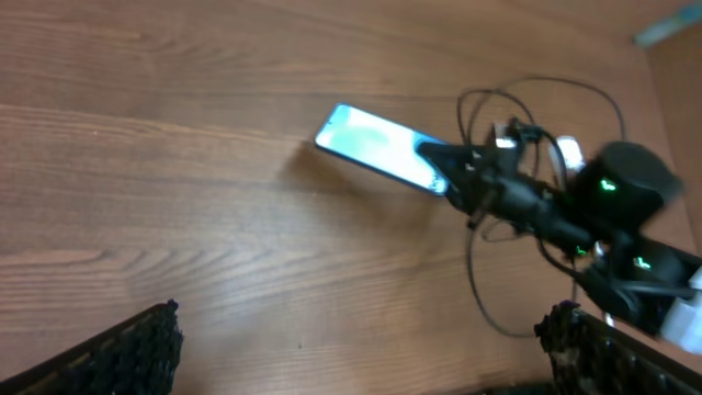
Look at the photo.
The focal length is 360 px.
[INFO] lateral correction for the phone seen at column 376, row 143: Right
[INFO] the phone seen at column 376, row 143 distance along gripper axis: 332mm
